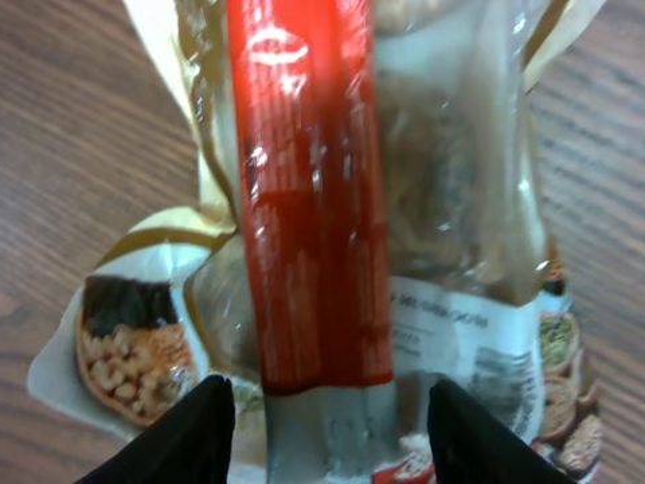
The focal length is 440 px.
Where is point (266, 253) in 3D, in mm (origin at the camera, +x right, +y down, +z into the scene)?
(-11, 2, 87)

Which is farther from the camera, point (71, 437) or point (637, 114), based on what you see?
point (71, 437)

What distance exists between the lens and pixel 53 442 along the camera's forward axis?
161 mm

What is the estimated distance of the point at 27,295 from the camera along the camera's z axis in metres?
0.157

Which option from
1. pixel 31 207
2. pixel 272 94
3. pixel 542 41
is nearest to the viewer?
pixel 272 94

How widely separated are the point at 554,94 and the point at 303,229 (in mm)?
79

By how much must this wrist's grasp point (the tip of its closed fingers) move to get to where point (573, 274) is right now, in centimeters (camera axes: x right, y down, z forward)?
(6.5, -2.6, 2.0)

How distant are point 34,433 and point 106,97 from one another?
125 millimetres

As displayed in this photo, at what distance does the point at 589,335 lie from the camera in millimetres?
116

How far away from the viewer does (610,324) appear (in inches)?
4.51

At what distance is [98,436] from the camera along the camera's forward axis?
15.6cm

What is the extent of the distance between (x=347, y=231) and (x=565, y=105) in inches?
2.86

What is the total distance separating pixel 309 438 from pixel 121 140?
0.110 metres

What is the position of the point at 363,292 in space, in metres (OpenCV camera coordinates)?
(0.008, 0.010, 0.088)

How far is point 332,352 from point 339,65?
0.057 metres

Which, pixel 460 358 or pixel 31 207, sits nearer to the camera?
pixel 460 358

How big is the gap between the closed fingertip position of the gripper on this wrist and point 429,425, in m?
0.022

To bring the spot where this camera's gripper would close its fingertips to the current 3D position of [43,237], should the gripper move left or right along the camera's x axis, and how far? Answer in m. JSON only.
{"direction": "left", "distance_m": 0.099}

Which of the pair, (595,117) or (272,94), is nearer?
(272,94)

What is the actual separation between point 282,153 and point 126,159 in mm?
80

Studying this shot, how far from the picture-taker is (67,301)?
15.3cm

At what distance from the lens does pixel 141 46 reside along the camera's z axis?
0.451ft

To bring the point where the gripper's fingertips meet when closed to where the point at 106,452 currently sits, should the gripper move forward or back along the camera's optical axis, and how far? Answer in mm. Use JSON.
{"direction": "forward", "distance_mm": 61}

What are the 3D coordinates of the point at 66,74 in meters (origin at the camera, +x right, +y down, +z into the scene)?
(-0.084, -0.055, 0.145)

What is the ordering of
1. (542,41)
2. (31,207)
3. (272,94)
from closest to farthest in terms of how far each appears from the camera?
(272,94)
(542,41)
(31,207)

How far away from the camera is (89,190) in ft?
0.482

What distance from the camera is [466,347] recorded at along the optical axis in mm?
96
